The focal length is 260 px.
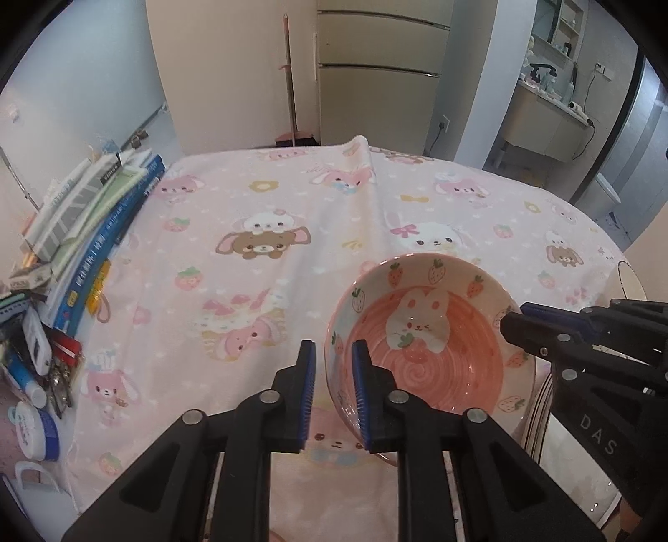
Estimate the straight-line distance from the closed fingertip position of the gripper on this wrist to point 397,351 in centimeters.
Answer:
5.5

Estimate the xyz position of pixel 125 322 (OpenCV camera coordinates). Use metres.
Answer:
(-0.203, 0.041, 0.187)

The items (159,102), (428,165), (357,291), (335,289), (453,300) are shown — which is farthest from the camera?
(159,102)

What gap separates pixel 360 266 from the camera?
0.734 feet

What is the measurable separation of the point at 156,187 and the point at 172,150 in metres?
2.100

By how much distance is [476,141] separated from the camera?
3.681 ft

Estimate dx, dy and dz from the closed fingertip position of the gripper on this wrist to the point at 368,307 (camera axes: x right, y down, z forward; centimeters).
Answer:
(1.9, -2.1, 0.5)

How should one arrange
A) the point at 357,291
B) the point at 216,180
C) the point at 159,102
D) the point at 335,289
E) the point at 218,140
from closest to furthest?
the point at 357,291 < the point at 335,289 < the point at 216,180 < the point at 218,140 < the point at 159,102

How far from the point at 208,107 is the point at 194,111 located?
0.346 feet

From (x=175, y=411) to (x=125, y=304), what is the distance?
124 mm

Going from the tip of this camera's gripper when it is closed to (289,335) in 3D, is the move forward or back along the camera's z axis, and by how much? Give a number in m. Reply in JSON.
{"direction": "forward", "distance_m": 0.058}

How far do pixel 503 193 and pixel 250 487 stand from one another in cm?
41.9

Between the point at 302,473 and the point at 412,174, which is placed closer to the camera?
the point at 302,473

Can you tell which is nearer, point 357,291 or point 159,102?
point 357,291

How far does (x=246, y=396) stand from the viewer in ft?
0.516

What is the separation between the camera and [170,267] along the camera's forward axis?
222mm

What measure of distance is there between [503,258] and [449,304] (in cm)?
15.4

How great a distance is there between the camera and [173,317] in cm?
19.6

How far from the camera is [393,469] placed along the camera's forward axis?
0.449 ft

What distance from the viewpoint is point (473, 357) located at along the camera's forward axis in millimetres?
143

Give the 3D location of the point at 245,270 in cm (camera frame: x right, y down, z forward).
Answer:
(-8.0, -1.0, 22.4)

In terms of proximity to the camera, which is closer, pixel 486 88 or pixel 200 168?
pixel 200 168

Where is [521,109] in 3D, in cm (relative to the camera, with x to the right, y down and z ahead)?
(105.6, -96.9, 89.6)

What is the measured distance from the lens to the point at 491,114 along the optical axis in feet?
3.099

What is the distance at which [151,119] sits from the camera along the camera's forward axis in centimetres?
226.4

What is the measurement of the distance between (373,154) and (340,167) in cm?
6.0

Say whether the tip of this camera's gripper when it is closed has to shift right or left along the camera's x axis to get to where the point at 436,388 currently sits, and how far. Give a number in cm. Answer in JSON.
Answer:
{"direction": "right", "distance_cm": 6.7}
